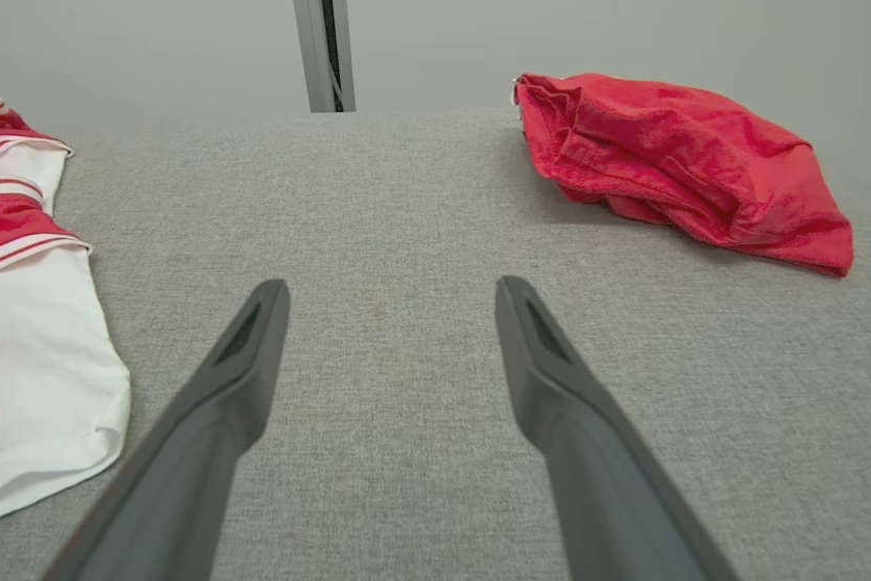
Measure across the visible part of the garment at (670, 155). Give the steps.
Physical size ≈ 16.1 cm
Edge pixels: (520, 109), (837, 207)
Size in the image = √((837 - 520)² + (207 - 109)²) = 332 px
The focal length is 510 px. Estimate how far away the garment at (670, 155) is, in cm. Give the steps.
Depth = focal length · physical size / size in the image = 510 · 16.1 / 332 = 24.7 cm
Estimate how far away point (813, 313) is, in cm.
22.1
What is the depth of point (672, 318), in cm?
21.8
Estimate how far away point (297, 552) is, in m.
0.153
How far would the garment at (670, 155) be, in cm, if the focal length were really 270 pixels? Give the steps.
Depth = focal length · physical size / size in the image = 270 · 16.1 / 332 = 13.1 cm
